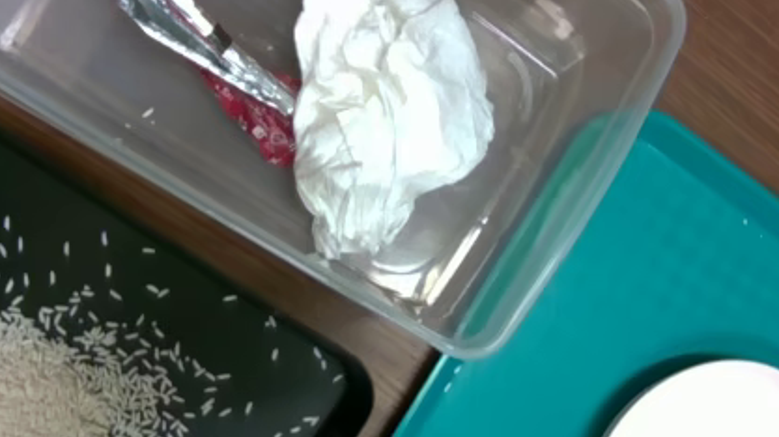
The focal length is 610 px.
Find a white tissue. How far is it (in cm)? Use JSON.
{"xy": [395, 109], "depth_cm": 29.4}
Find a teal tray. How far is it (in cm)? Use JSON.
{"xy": [701, 277], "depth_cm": 38.5}
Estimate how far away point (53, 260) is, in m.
0.311
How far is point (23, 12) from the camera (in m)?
0.300
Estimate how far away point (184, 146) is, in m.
0.318
